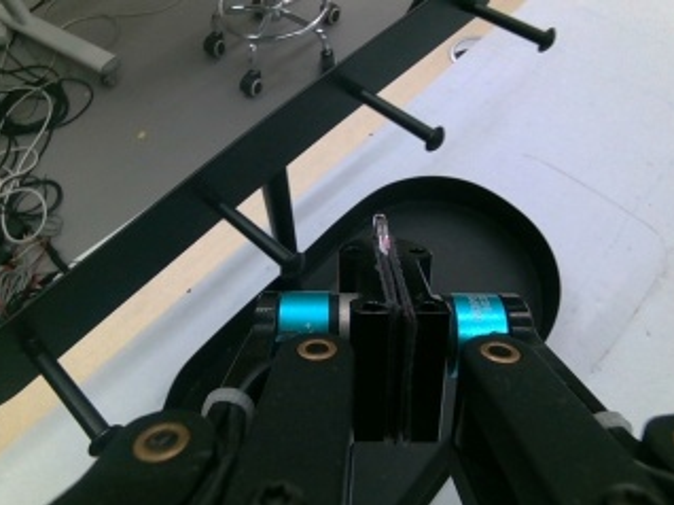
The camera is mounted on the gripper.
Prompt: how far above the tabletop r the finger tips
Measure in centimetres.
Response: I'd estimate 20.0cm.

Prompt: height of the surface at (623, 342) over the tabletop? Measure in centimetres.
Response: It's 0.0cm up.

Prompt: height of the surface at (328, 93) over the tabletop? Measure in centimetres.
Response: Its height is 18.8cm.

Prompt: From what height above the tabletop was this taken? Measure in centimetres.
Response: The camera is at 30.4cm.

